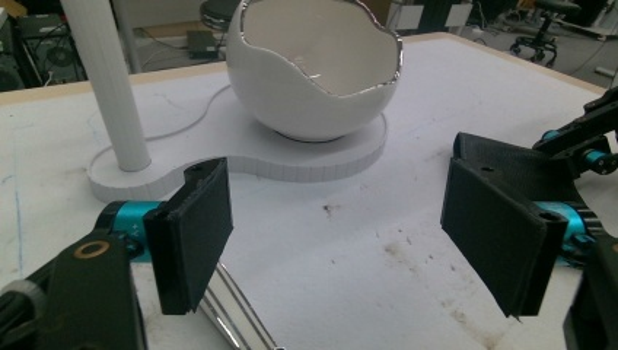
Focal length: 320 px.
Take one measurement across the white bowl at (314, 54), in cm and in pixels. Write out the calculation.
Actual span ≈ 12.9 cm
Opposite edges: (228, 70), (400, 70)
Span in pixels = 400 - 228 = 172 px
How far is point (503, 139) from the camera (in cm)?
32.8
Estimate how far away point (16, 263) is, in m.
0.170
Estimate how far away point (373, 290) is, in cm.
17.9
